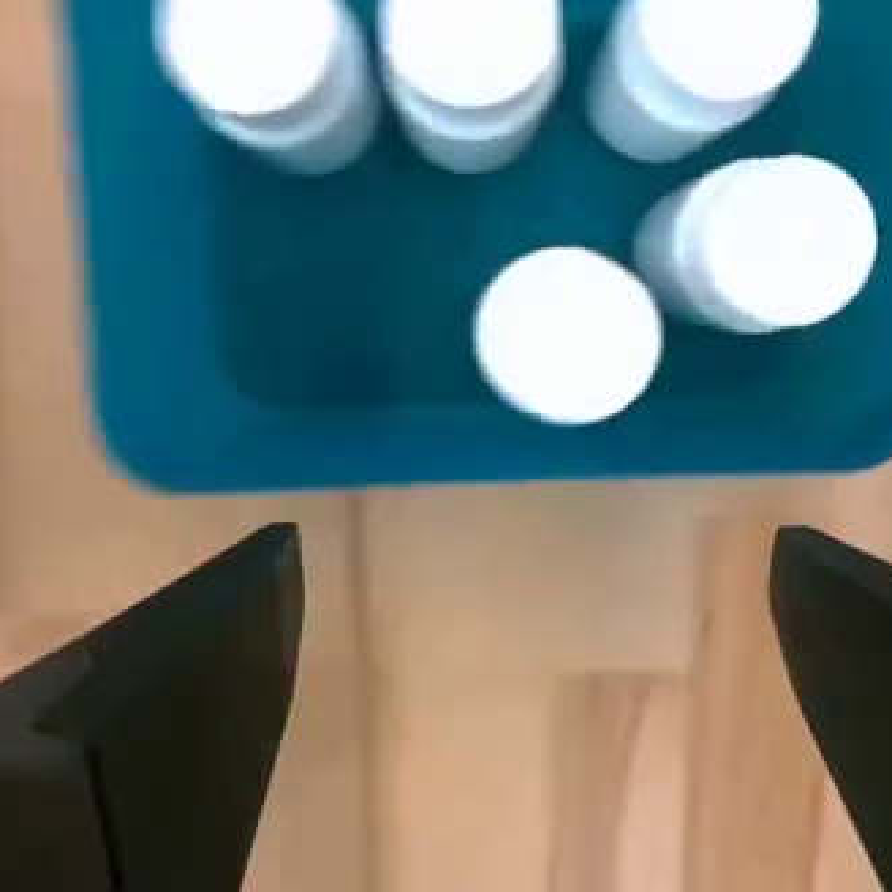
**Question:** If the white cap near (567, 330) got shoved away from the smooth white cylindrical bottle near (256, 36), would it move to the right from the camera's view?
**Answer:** yes

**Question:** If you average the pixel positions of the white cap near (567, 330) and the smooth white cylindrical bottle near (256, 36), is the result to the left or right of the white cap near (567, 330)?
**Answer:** left

